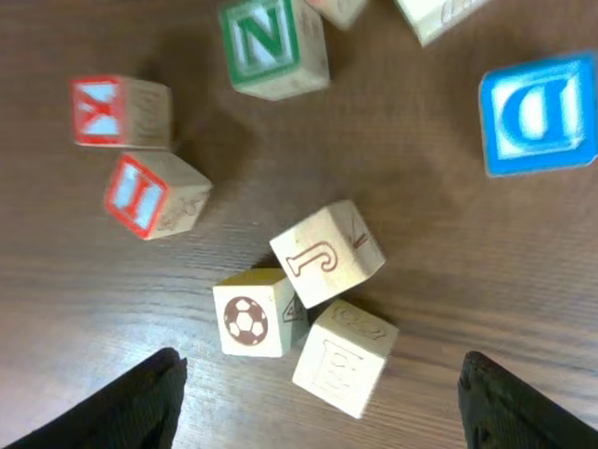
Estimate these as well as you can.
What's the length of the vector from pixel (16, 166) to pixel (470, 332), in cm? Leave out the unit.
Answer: 28.2
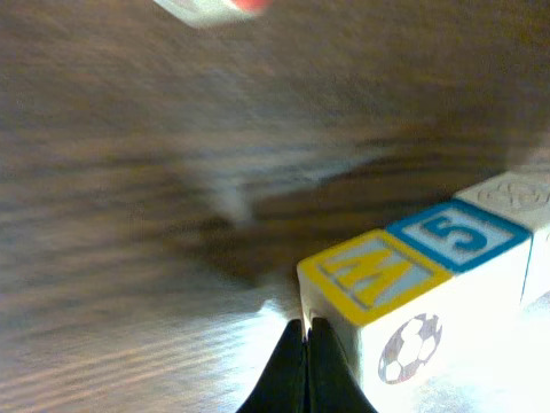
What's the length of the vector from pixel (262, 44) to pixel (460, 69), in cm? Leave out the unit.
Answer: 6.2
